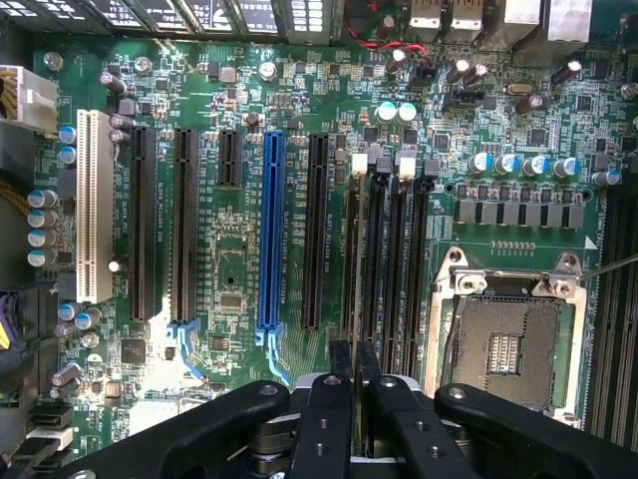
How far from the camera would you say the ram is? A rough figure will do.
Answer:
Approximately 19 centimetres
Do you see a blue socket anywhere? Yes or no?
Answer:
Yes
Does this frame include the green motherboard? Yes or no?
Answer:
Yes
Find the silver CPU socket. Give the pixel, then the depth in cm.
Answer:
<502, 338>, 19 centimetres
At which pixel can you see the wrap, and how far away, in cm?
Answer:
Not in view
